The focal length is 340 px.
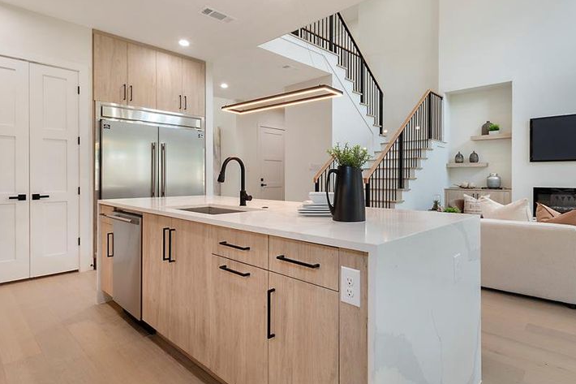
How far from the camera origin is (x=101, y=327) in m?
2.66

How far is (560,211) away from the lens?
216 inches

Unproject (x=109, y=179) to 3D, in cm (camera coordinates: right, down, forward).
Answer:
(-211, -16, 427)

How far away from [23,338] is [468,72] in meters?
7.38

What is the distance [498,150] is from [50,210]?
7.16 m

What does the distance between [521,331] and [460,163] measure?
4.86 meters

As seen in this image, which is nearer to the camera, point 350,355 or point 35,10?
point 350,355

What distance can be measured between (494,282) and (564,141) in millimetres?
3826

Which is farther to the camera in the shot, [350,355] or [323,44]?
[323,44]

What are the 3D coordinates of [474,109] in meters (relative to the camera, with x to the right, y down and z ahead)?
(3.78, -1.68, 6.66)

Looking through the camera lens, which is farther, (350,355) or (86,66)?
(86,66)

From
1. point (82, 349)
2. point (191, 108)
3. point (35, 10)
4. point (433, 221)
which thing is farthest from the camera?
point (191, 108)

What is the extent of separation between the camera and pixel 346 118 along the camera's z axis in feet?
20.0

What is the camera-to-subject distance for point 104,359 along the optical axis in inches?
87.1

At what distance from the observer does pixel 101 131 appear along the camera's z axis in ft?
13.7

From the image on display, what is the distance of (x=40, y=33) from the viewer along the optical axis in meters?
3.80

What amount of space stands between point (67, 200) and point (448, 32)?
712 cm

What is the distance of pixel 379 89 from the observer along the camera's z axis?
23.8 ft

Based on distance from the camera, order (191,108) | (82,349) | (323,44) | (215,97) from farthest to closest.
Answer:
(215,97), (323,44), (191,108), (82,349)

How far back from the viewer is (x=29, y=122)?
12.3 ft

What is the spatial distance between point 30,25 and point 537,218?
5540 mm

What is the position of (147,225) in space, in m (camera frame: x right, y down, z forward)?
(-0.94, 0.22, 2.40)

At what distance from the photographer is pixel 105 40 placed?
4.21 meters
